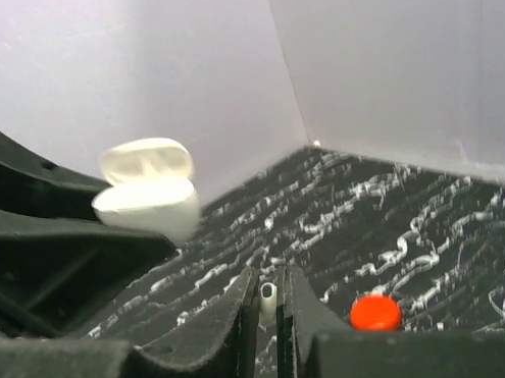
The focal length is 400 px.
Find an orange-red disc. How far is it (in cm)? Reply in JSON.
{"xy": [375, 312], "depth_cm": 39.0}
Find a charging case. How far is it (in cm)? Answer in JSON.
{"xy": [151, 197], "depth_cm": 18.1}
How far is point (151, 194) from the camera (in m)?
0.18
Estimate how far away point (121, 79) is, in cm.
64.1
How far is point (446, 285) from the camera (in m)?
0.42
